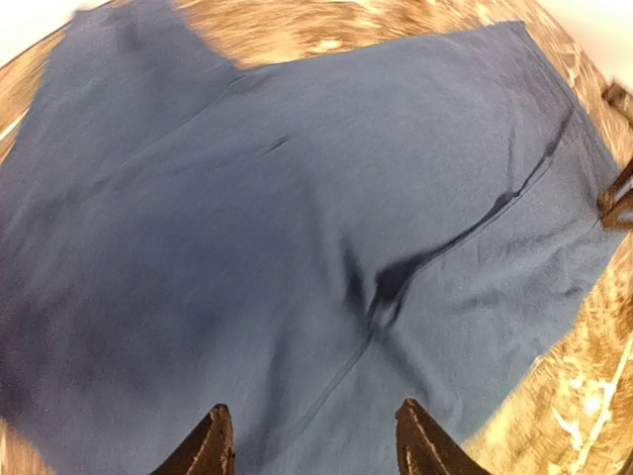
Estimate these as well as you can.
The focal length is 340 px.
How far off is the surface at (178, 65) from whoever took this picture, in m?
approx. 0.220m

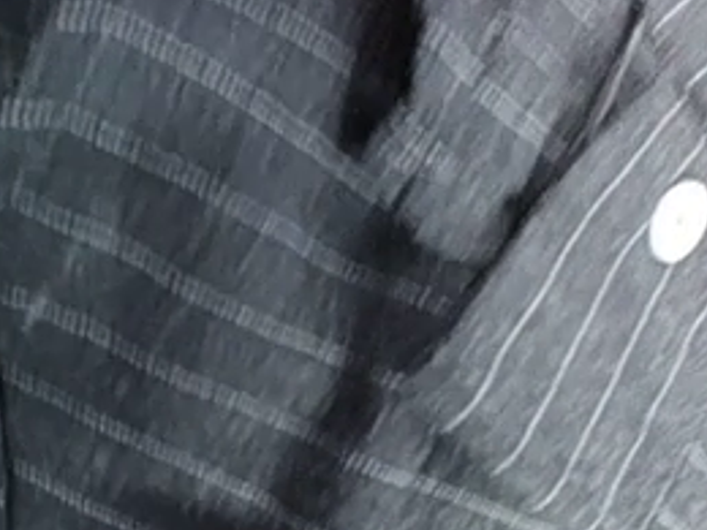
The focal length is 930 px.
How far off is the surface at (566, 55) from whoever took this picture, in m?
approx. 0.139m

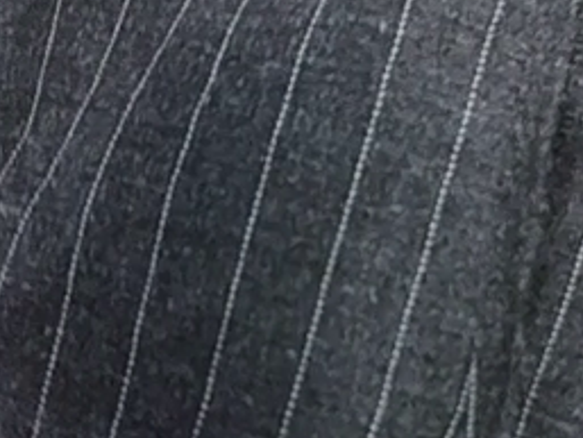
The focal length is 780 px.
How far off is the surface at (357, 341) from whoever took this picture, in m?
approx. 0.103m

